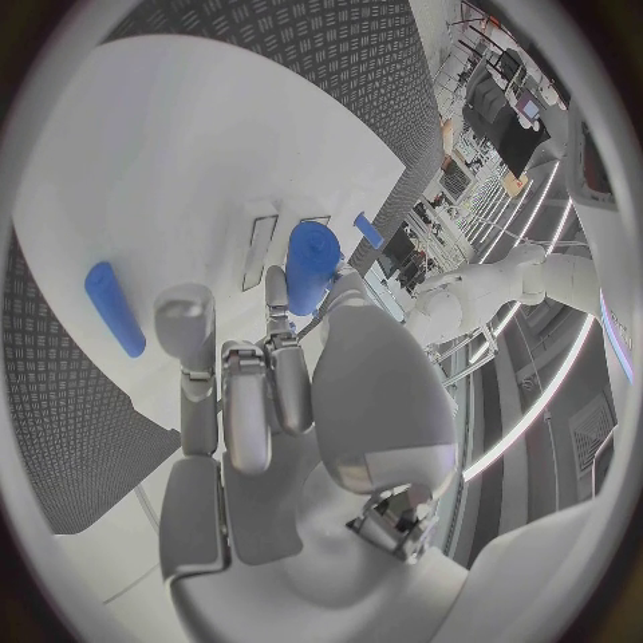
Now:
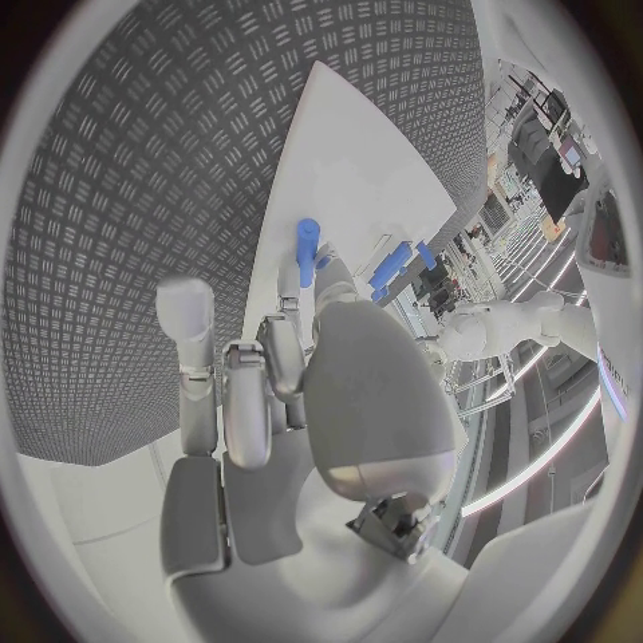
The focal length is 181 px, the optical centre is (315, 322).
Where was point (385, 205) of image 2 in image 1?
[272, 170]
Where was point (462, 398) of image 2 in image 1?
[446, 365]
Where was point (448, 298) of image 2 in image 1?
[417, 270]
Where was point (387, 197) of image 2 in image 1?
[271, 157]
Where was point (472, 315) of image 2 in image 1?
[441, 288]
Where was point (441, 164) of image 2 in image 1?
[364, 101]
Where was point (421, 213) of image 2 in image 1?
[351, 175]
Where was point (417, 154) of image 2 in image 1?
[306, 83]
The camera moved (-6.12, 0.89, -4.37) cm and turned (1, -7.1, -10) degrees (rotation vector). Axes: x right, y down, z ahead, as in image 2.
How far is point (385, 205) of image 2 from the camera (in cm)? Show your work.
In image 1: (272, 170)
Lens distortion: too large to triangulate
Depth ≈ 13.7 cm
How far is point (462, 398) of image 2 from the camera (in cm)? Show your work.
In image 1: (446, 365)
Lens distortion: too large to triangulate
Depth ≈ 176.5 cm
